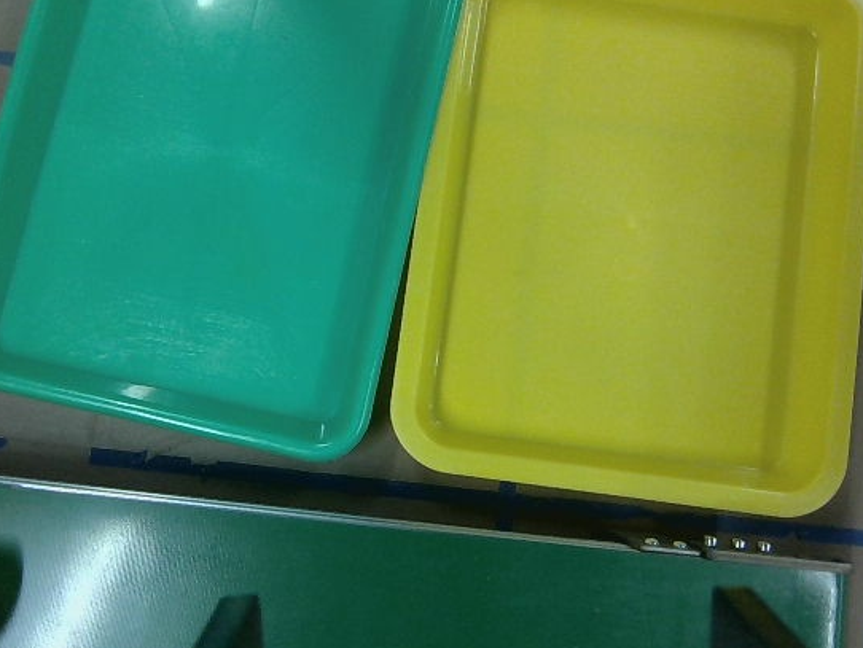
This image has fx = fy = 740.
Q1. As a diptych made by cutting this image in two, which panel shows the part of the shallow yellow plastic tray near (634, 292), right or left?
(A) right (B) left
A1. A

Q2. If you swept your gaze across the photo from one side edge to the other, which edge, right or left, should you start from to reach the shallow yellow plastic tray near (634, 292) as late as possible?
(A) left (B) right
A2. A

